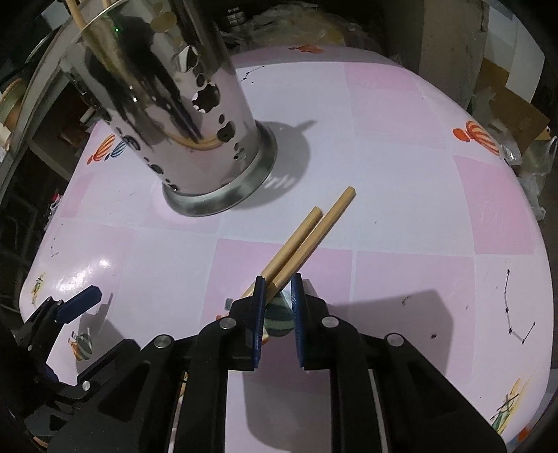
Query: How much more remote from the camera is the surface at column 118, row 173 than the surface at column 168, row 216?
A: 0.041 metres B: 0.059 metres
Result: B
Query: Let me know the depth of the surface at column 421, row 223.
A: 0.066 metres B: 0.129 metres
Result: B
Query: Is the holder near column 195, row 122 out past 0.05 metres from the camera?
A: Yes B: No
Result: A
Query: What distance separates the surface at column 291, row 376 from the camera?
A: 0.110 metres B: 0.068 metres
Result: A
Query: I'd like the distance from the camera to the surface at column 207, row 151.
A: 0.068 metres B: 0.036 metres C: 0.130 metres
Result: C
